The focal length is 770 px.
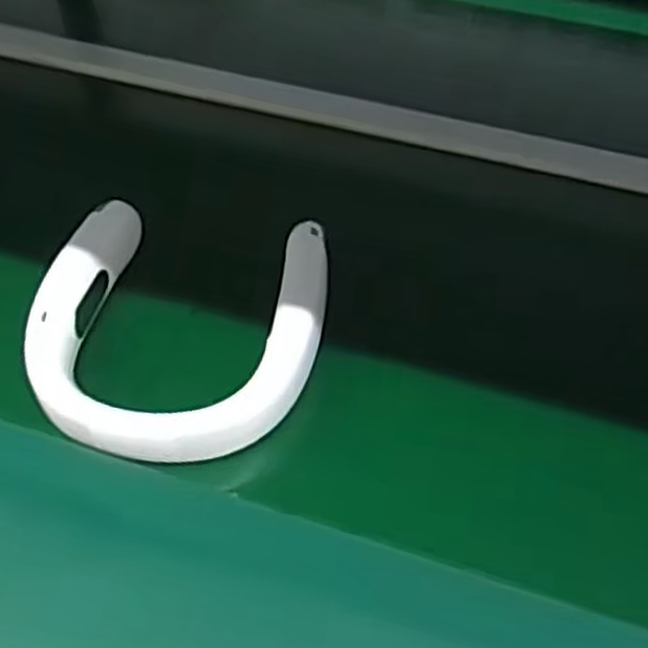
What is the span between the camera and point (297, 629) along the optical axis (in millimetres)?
449

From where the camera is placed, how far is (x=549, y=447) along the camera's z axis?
1.086 metres

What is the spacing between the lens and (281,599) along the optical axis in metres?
0.456

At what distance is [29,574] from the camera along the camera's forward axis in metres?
0.474

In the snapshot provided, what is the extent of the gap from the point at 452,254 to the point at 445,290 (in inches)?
1.68

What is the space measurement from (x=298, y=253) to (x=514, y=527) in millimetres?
688

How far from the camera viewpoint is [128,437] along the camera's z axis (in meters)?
0.486

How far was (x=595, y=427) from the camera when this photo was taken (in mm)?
1088

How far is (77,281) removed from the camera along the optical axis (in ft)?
1.811

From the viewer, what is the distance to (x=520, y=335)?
3.151 feet

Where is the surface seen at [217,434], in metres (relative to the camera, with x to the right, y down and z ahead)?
(-0.066, 0.068, 0.493)

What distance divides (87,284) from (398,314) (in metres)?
0.382

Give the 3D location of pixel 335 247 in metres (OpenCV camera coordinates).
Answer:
(0.013, -0.084, 0.835)

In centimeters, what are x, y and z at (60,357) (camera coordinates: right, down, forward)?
(-17.0, 2.0, 51.2)

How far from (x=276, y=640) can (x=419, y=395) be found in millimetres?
450

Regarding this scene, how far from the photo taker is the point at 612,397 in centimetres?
111.9
